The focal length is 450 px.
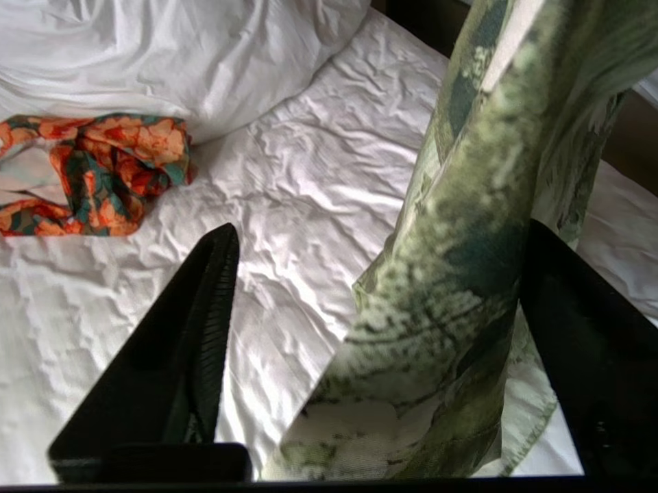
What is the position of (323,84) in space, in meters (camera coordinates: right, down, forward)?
(-0.012, -0.350, 0.959)

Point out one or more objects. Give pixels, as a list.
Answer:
- sleeve (460, 274)

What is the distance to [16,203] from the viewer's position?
2.673 ft

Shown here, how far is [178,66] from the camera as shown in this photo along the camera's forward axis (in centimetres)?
80.4

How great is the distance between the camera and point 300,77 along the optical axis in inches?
36.42

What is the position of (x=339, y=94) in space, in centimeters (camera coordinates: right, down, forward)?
(2.1, -32.0, 93.6)

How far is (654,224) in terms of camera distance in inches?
26.10

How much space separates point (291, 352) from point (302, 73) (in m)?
0.591

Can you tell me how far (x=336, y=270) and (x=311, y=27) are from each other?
535 mm

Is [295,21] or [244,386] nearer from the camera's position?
[244,386]

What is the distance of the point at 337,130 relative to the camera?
0.875 metres

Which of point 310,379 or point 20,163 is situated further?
point 20,163

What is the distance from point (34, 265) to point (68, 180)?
0.163 meters

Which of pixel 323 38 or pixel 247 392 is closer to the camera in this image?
pixel 247 392

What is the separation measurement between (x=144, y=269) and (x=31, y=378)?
0.737 ft

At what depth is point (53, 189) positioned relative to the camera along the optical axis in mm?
792

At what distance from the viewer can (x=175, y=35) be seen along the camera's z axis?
788 mm

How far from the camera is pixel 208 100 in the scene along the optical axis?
84.2cm
